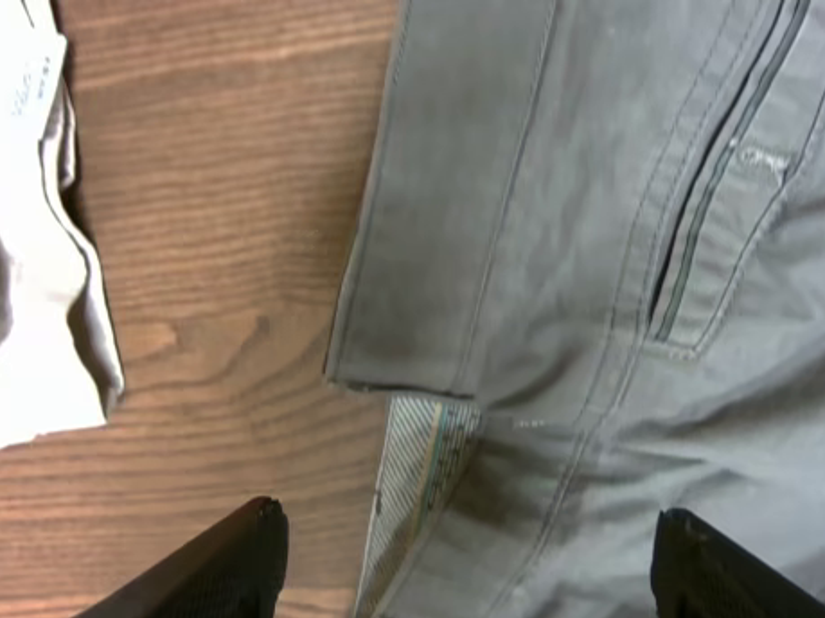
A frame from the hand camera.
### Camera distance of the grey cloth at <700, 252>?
19.9 cm

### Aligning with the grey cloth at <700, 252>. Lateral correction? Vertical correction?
7.8 cm to the right, then 0.7 cm up

